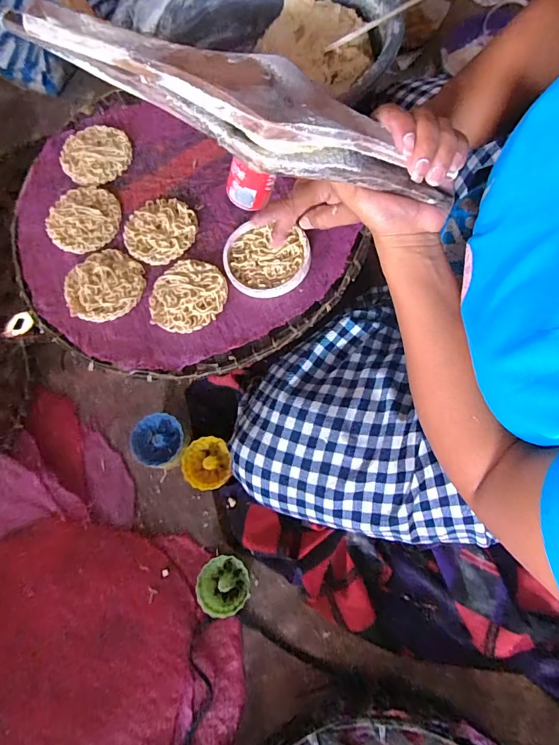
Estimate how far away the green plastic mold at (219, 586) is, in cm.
50.3
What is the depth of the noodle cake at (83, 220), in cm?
44.4
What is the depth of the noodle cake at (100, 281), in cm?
41.6
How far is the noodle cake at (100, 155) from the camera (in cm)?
46.9
